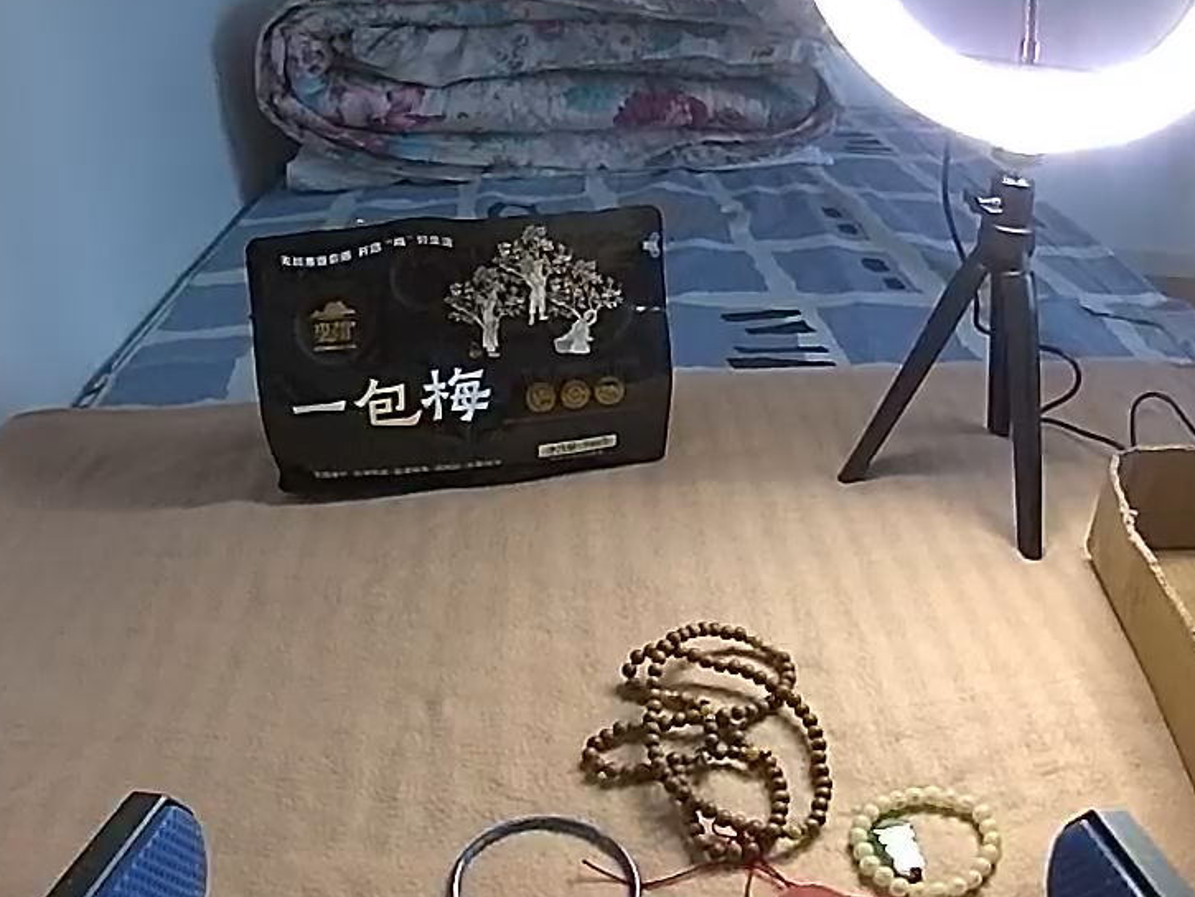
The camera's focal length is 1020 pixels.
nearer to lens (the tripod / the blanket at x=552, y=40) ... The tripod.
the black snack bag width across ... 151 mm.
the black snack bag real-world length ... 237 mm.
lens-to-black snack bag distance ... 561 mm.
